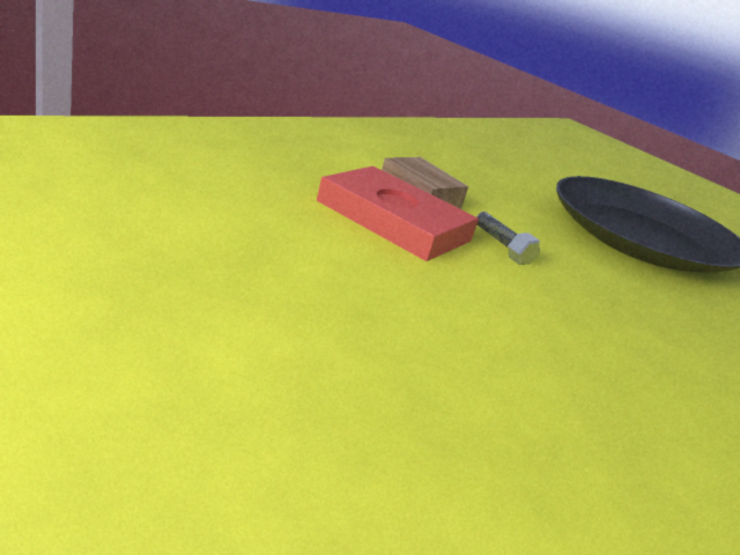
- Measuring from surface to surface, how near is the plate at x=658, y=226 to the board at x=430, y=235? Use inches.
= 3.3
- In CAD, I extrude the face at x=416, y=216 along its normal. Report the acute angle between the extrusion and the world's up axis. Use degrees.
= 0
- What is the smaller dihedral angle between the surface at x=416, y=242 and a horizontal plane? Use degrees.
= 90
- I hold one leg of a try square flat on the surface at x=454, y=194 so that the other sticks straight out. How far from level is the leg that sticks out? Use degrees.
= 0
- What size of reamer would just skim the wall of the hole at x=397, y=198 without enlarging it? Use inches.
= 1.0
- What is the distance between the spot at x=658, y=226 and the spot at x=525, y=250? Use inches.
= 6.9
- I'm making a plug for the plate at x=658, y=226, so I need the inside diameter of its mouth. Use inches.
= 5.2
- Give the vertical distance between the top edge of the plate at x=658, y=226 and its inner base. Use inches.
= 0.6
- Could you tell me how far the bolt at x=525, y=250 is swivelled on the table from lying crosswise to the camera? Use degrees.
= 57
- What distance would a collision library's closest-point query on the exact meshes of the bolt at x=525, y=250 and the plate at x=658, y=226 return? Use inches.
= 2.3
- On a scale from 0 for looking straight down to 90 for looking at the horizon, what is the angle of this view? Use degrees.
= 62
